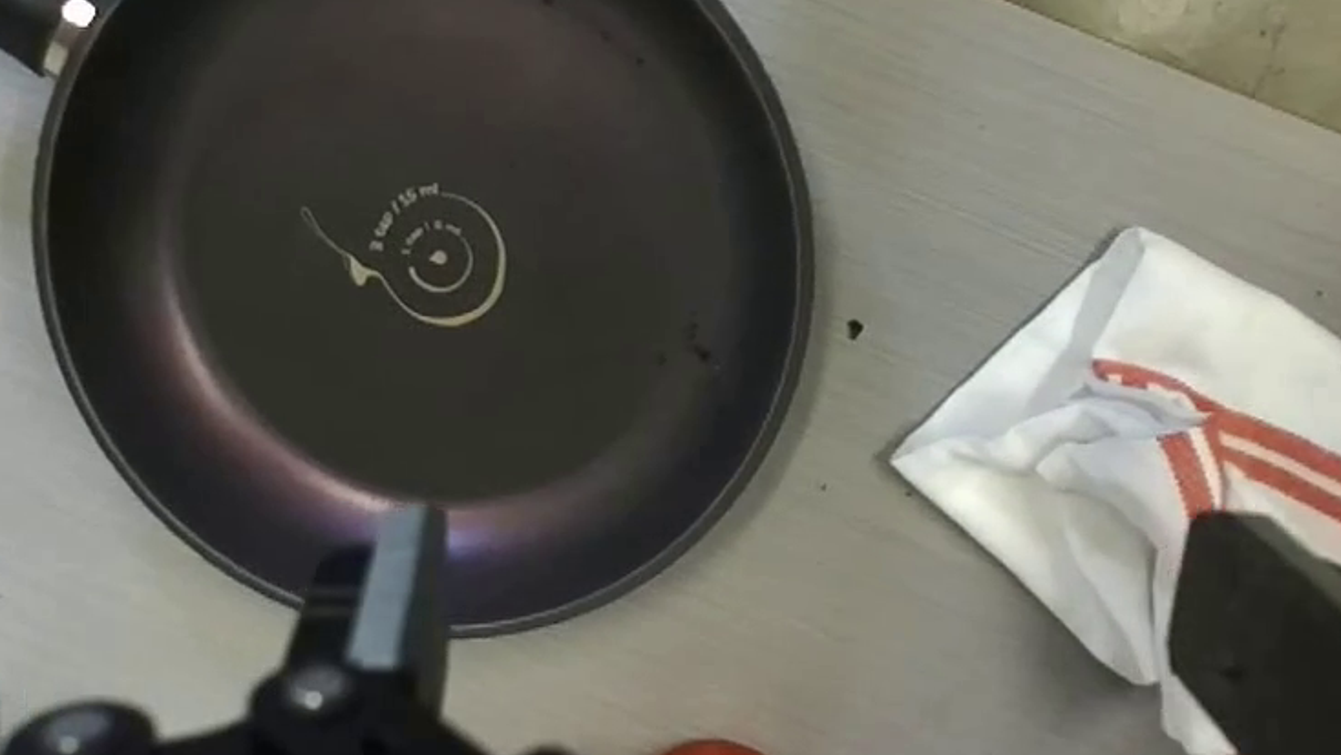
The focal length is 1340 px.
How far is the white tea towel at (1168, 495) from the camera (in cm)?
51.5
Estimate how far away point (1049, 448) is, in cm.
52.3
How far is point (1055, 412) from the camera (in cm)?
51.6
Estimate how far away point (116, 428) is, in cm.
57.7
